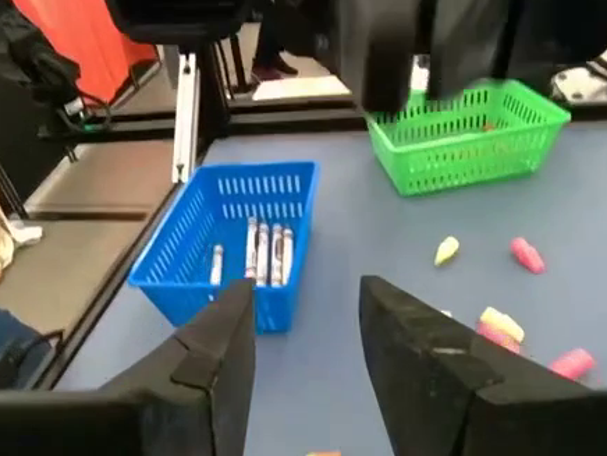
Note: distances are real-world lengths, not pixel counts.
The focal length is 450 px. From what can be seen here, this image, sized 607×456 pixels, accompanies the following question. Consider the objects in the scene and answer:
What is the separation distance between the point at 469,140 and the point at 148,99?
3.112 m

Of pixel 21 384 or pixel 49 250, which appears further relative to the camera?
pixel 49 250

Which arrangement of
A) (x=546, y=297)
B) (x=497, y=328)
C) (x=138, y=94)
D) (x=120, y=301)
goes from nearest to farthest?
1. (x=497, y=328)
2. (x=546, y=297)
3. (x=120, y=301)
4. (x=138, y=94)

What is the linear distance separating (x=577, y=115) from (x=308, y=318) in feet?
1.234

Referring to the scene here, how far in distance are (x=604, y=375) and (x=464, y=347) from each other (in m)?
0.250

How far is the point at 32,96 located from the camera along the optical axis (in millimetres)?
584

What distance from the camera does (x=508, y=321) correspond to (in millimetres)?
293

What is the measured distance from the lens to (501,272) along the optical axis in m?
0.338

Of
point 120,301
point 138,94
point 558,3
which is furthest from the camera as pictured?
point 138,94

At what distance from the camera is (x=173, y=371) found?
0.205 feet

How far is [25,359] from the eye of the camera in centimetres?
29.2

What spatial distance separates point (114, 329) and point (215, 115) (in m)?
0.326

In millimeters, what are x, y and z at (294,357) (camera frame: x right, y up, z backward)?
(-7, -85, -297)

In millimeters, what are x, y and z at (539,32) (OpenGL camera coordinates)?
(50, 41, -100)

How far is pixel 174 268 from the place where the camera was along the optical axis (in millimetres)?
348

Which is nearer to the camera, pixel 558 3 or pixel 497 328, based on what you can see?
pixel 558 3

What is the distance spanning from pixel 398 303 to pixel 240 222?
0.337 meters

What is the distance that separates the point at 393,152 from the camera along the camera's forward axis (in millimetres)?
386

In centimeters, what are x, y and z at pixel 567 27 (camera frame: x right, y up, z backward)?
(5.5, 4.2, -10.0)

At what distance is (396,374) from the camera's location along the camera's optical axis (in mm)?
84

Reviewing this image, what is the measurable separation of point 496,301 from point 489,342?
0.265 metres

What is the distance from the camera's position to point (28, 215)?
2087 mm

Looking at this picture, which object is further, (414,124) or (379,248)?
(414,124)
